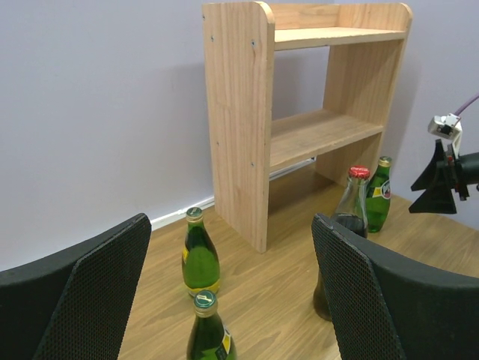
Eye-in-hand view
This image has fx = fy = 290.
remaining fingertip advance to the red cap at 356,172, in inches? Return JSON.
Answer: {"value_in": 7.0}
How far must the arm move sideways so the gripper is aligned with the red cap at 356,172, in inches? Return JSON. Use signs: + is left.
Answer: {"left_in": -6.2}
